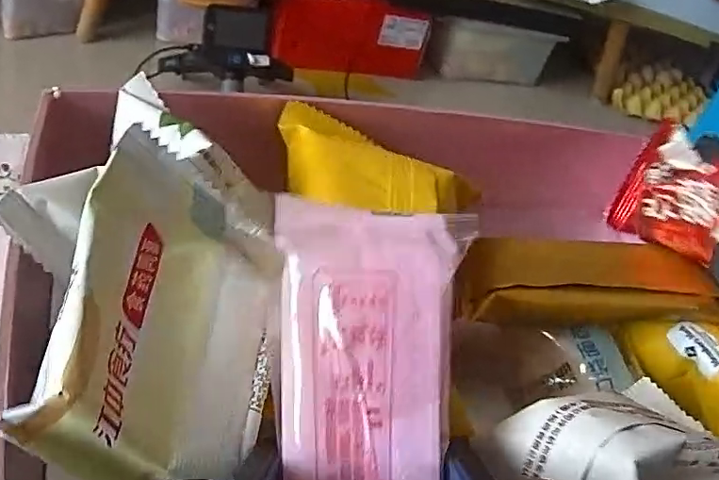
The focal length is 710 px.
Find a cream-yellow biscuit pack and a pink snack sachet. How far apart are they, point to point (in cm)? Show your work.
Cream-yellow biscuit pack: at (147, 332), depth ≈ 14.5 cm
Pink snack sachet: at (365, 388), depth ≈ 13.3 cm
Gap across the image ≈ 4.8 cm
Depth gap = 14.5 - 13.3 = 1.2 cm
Distance = √(gap across the image² + depth gap²) = √(4.8² + 1.2²) = 4.9 cm
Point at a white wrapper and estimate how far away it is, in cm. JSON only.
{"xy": [601, 444], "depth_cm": 13.9}
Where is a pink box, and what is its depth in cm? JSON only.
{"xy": [30, 161], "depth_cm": 18.2}
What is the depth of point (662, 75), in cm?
124.2
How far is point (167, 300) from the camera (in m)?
0.153
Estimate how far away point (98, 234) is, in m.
0.146
